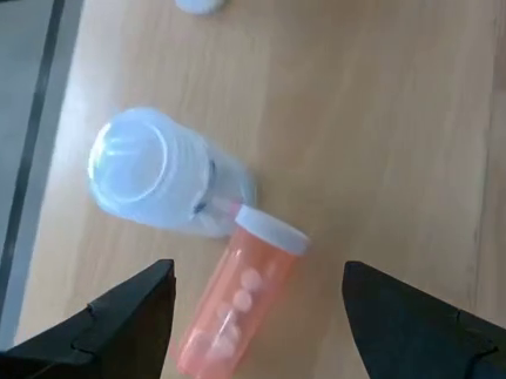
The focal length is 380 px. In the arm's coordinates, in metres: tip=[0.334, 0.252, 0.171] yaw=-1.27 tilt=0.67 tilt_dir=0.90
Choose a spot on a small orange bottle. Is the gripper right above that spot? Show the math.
Small orange bottle: at (225, 320)
Where the gripper would land: (300, 280)
Offset right in the picture ≈ -0.025 m
Offset up in the picture ≈ -0.014 m
Picture right, in the arm's axes = (cos(yaw), sin(yaw)) = (cos(-1.27), sin(-1.27)) = (0.296, -0.955)
Picture up, in the arm's axes = (-sin(yaw), cos(yaw)) = (0.955, 0.296)
Move = offset right × picture right + offset up × picture up = -0.025 × (0.296, -0.955) + (-0.014) × (0.955, 0.296) = (-0.021, 0.020) m
Goal = tip + move = (0.334, 0.252) + (-0.021, 0.020) = (0.313, 0.272) m
Distance to move = √((-0.021)² + 0.020²) = 0.029 m
Lined up (within 0.02 m)? 0.029 ≥ 0.02, so no
